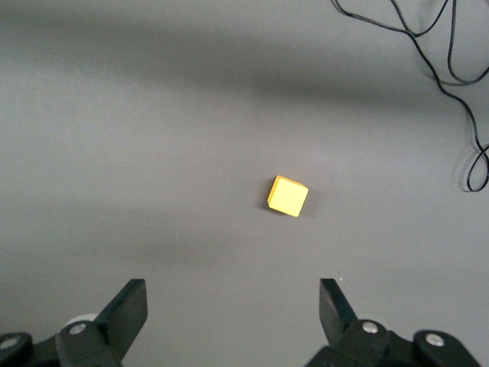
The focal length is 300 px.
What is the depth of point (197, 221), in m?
0.53
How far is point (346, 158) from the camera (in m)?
0.51
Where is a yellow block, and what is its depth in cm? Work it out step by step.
Pixel: (287, 197)
Opposite edges: (281, 212), (293, 180)
Size in the image = √((293 − 281)² + (212 − 180)²) = 34 px
Actual size ≈ 5.5 cm
Depth = focal length × actual size ÷ size in the image = 300 × 5.5 ÷ 34 = 48.5 cm
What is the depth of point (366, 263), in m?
0.54
